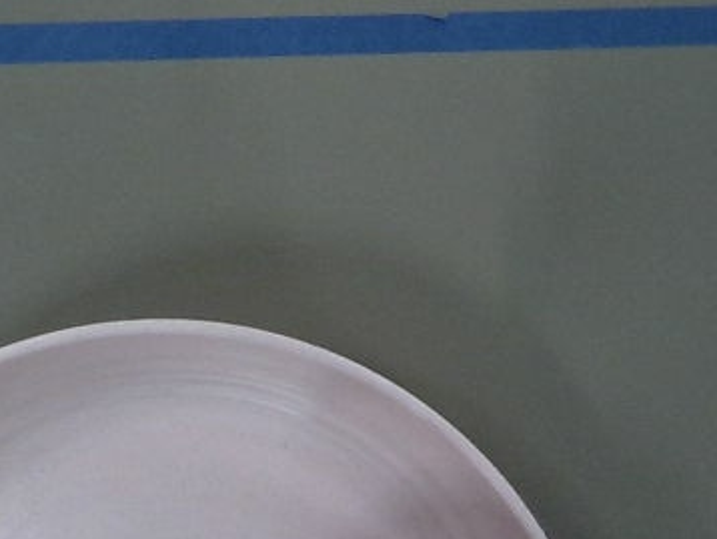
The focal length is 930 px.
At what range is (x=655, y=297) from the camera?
237mm

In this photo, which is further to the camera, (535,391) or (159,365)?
(535,391)

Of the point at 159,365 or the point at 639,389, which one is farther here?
the point at 639,389

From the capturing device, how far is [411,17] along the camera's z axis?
0.230m

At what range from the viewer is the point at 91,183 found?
23.4 cm

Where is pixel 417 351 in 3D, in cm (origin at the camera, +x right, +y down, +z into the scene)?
(1.5, 2.1, 23.8)

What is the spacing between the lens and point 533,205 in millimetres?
235

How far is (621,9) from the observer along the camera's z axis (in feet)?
0.755

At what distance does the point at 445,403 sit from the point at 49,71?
131 millimetres

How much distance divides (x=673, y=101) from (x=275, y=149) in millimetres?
102

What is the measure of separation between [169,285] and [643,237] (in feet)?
0.397

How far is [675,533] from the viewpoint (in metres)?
0.242

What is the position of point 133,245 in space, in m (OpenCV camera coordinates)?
(-0.057, -0.006, 0.236)

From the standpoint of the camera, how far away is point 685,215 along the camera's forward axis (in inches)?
9.26

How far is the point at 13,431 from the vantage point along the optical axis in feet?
0.741

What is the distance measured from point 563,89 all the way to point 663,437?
92 millimetres

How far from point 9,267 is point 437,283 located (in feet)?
0.356

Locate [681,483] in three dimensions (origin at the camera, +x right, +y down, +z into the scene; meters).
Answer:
(0.082, 0.054, 0.241)

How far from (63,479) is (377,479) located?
0.077 m

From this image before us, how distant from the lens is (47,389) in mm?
220
